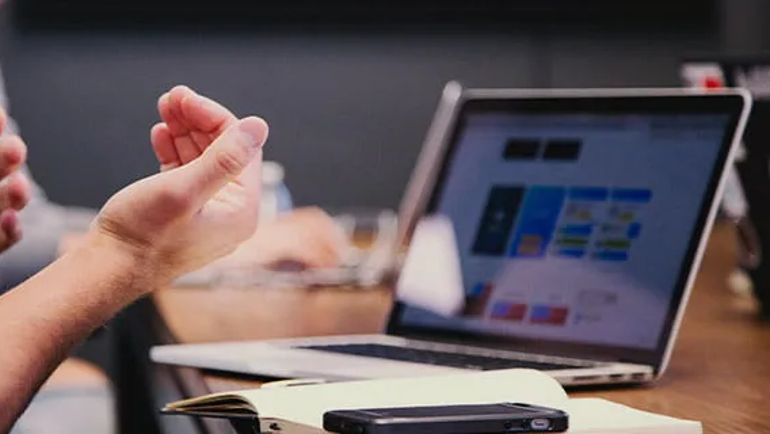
Measure the laptop @ <533, 243> for me, longest side.
(A) 0.44 metres (B) 0.23 metres
(A)
what depth is the laptop keyboard @ <435, 357> at
(A) 1.49 metres (B) 3.24 metres
(A)
Find the real distance, not the image one, between the laptop keyboard @ <435, 357> and the laptop @ <533, 243>.
(A) 0.07 metres (B) 0.12 metres (C) 0.04 metres
(B)
